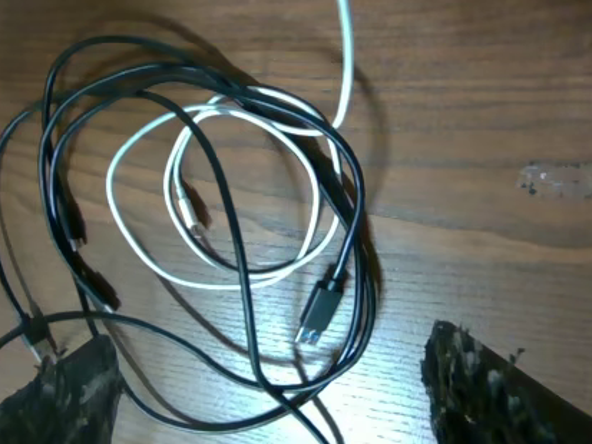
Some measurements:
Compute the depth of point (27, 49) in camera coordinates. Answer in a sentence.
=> Looking through the camera, point (27, 49) is about 28.5 cm away.
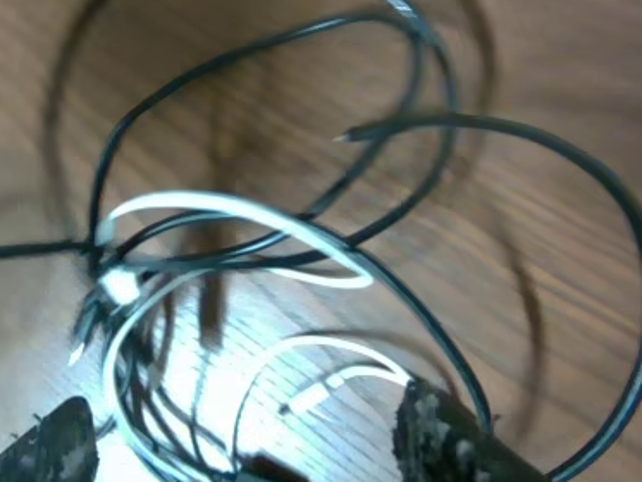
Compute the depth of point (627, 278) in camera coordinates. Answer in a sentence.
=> Looking through the camera, point (627, 278) is about 22.1 cm away.
